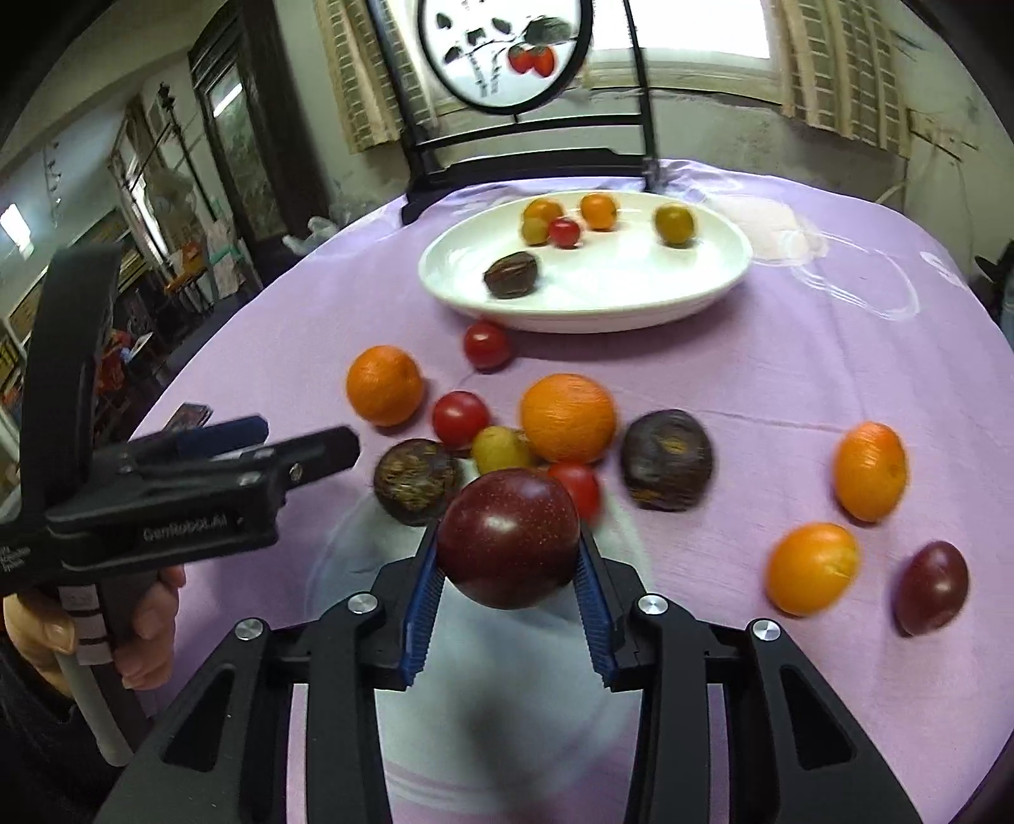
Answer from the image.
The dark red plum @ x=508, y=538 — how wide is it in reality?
The dark red plum @ x=508, y=538: about 40 millimeters.

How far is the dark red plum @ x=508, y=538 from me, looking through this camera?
It's about 98 millimeters away.

